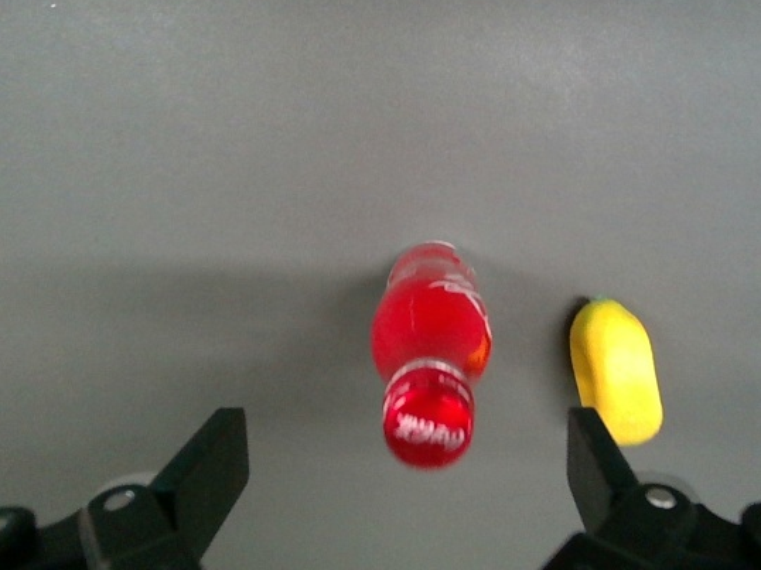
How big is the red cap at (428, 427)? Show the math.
True span: about 3.1 cm
Endpoints: (428, 359), (428, 467)
Span in pixels = 467 - 359 = 108 px
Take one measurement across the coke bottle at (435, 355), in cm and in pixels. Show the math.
True span: about 4.6 cm
Endpoints: (374, 355), (488, 355)
Span in pixels = 488 - 374 = 114 px
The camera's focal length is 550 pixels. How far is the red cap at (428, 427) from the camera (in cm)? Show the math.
Depth = focal length * true span / span in pixels = 550 * 3.1 / 108 = 15.8 cm
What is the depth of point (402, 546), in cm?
36.4
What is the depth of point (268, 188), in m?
0.332
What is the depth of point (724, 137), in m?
0.330
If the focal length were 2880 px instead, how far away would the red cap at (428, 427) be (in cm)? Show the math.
Depth = focal length * true span / span in pixels = 2880 * 3.1 / 108 = 82.7 cm
